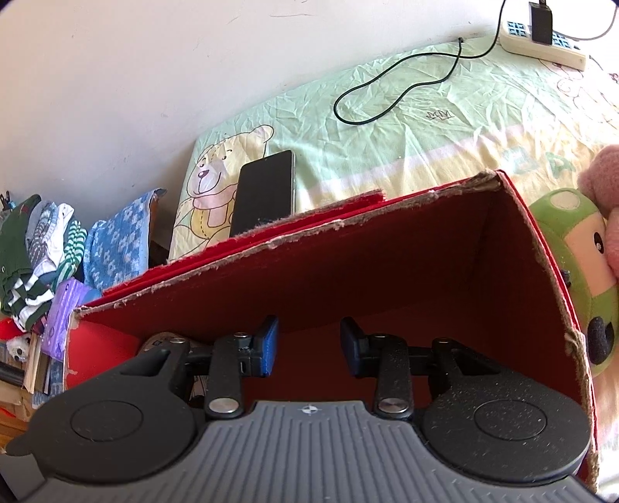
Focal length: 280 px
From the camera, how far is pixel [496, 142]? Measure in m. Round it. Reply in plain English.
Measured from the camera, pixel [496, 142] is 0.24 m away.

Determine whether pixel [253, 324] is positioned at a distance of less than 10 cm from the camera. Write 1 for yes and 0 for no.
0

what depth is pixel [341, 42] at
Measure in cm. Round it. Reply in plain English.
The z-distance from the camera to pixel [341, 42] is 37 cm.

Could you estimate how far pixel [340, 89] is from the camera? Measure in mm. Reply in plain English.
Seen from the camera, pixel [340, 89] lies at a depth of 382 mm.

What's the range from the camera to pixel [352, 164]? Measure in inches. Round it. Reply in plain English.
The range from the camera to pixel [352, 164] is 12 in.

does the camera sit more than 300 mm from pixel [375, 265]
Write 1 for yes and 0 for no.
0

